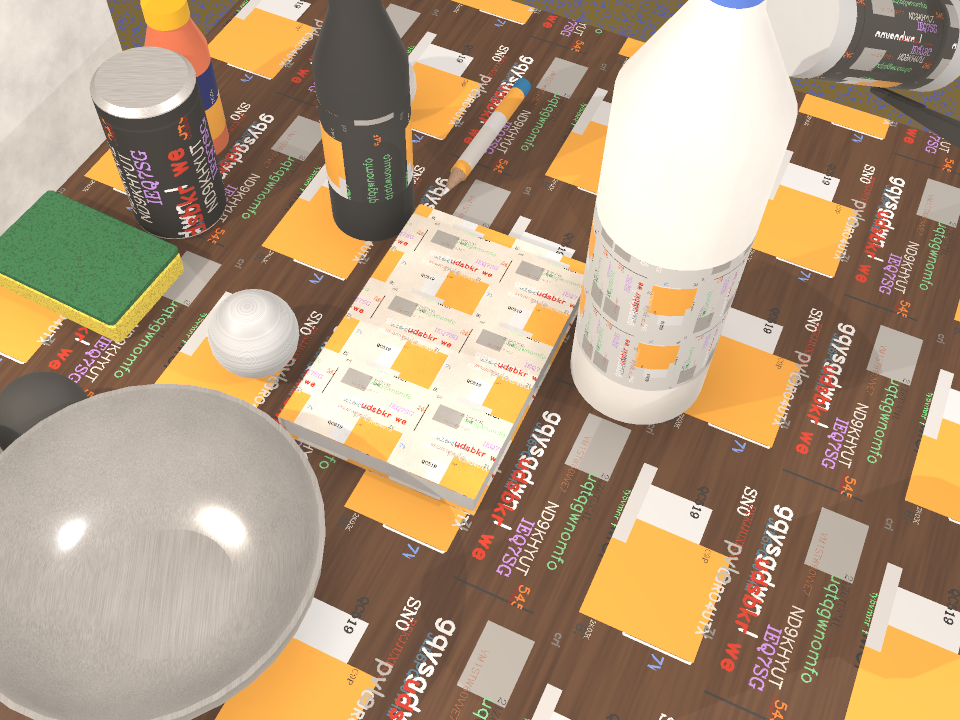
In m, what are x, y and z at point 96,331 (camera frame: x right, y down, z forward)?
(-0.254, -0.019, 0.710)

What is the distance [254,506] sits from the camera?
0.625m

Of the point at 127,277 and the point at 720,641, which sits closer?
the point at 720,641

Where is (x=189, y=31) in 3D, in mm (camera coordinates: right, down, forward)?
(-197, -223, 727)

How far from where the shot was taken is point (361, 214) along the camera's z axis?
0.741 meters

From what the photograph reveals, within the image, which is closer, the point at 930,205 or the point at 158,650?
the point at 158,650

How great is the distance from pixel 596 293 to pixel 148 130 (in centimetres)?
30.0

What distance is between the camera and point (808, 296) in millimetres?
744

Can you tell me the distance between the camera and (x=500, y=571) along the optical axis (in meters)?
0.624

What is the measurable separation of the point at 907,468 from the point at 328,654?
37.1 centimetres

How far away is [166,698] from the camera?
22.13 inches

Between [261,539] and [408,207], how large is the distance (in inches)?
10.39

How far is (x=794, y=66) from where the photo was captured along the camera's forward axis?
0.597 metres

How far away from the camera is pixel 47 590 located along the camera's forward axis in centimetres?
59.6

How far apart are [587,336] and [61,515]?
323mm

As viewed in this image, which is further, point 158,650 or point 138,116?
point 138,116

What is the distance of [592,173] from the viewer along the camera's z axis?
31.72 inches
